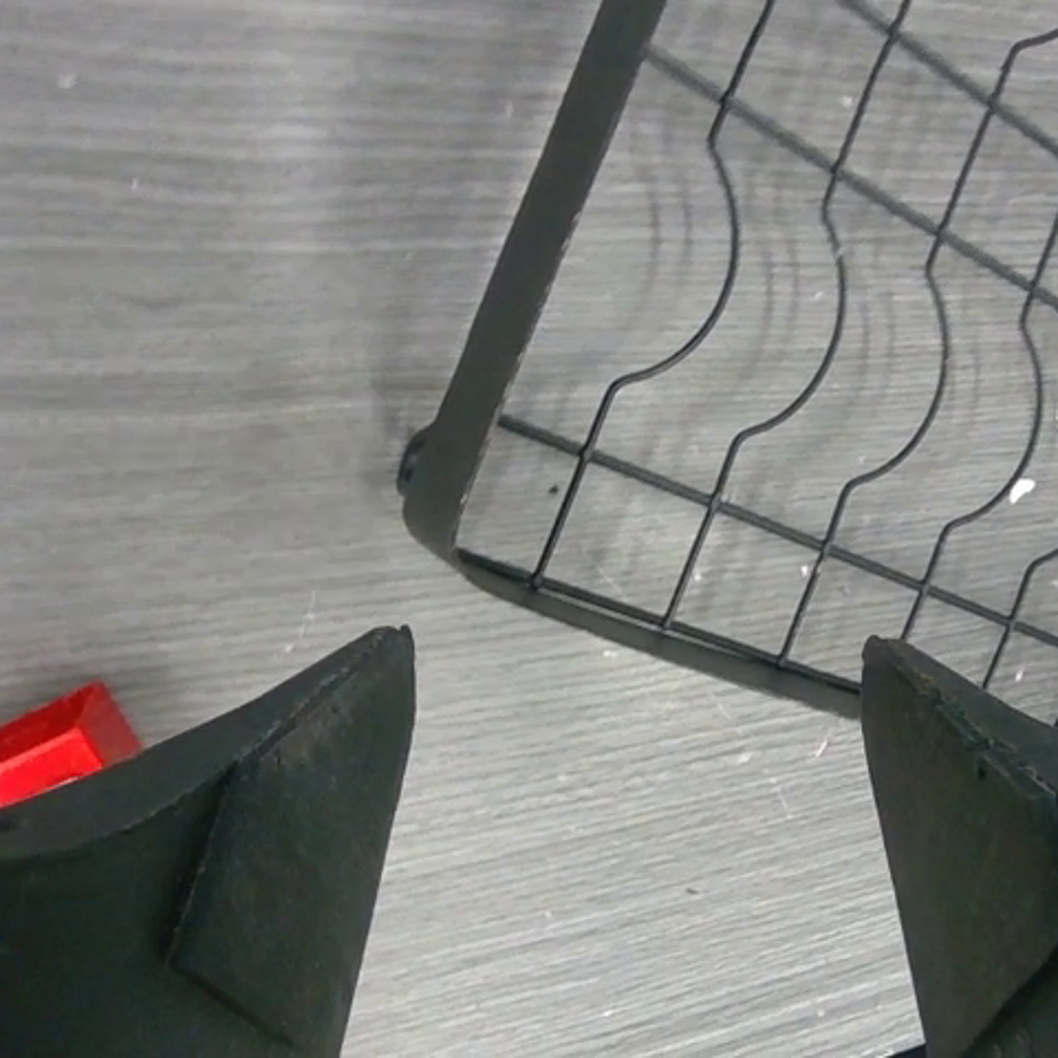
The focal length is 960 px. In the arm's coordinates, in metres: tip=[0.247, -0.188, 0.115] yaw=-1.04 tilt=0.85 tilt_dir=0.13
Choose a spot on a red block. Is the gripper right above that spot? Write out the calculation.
Red block: at (69, 737)
Spot straight below the gripper: (481, 566)
Error right in the picture ≈ -0.088 m
Error up in the picture ≈ -0.026 m
Picture right, in the arm's axes = (cos(yaw), sin(yaw)) = (cos(-1.04), sin(-1.04)) = (0.506, -0.862)
Picture up, in the arm's axes = (-sin(yaw), cos(yaw)) = (0.862, 0.506)
Move = error right × picture right + error up × picture up = -0.088 × (0.506, -0.862) + (-0.026) × (0.862, 0.506) = (-0.067, 0.063) m
New position = tip + move = (0.247, -0.188) + (-0.067, 0.063) = (0.180, -0.125) m
Distance to move = √((-0.067)² + 0.063²) = 0.092 m
Lined up (within 0.02 m)? 0.092 ≥ 0.02, so no
